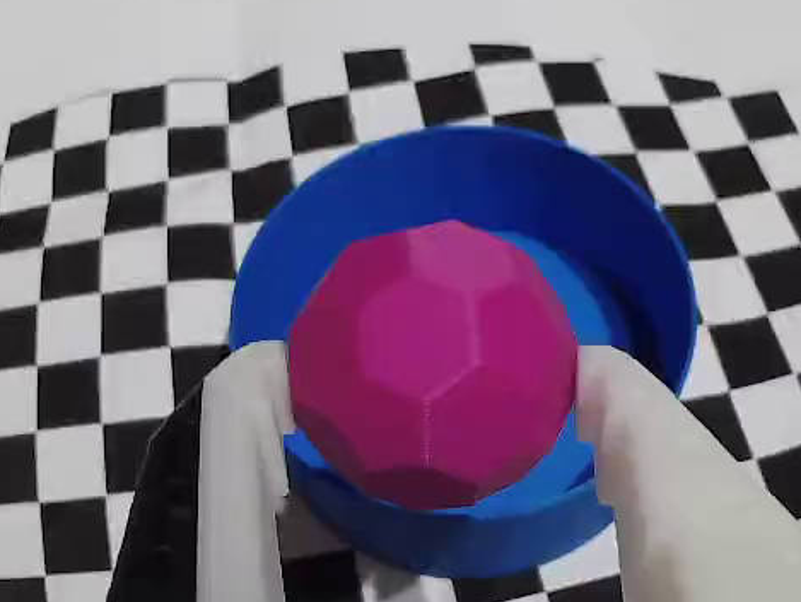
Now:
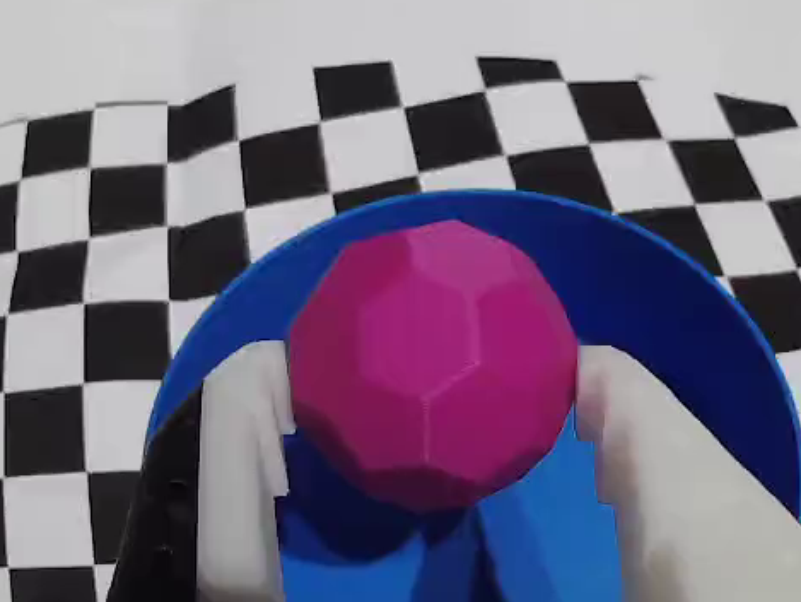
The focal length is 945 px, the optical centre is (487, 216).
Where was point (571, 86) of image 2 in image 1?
[542, 65]
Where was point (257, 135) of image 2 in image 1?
[301, 103]
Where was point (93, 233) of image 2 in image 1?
[171, 176]
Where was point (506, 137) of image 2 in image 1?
[491, 103]
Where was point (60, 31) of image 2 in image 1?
[132, 24]
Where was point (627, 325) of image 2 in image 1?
[578, 231]
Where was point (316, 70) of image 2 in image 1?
[345, 55]
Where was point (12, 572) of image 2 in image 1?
[104, 427]
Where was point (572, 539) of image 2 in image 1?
hidden
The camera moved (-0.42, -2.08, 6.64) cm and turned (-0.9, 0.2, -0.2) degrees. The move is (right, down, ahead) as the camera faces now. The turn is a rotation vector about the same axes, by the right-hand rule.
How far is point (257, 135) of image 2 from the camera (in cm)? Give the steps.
Same point in image 1: (301, 103)
Lens distortion: too large to triangulate
Depth ≈ 22.1 cm
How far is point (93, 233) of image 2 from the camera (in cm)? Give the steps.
Same point in image 1: (171, 176)
Lens distortion: too large to triangulate
Depth ≈ 20.3 cm
